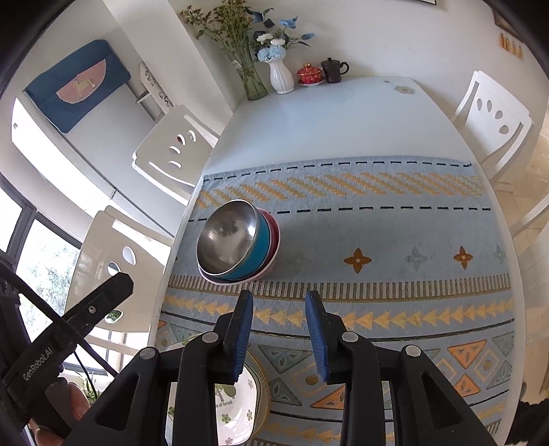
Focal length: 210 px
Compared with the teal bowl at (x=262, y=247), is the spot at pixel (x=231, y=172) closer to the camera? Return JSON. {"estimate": false}
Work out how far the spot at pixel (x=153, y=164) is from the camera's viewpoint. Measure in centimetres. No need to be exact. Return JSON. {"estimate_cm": 56}
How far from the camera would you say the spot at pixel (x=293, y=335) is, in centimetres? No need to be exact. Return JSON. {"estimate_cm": 30}
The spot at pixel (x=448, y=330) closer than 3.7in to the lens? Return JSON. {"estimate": false}
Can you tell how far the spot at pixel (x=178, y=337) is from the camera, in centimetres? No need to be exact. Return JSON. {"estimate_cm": 35}
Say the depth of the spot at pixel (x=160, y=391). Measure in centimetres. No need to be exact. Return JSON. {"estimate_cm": 5}
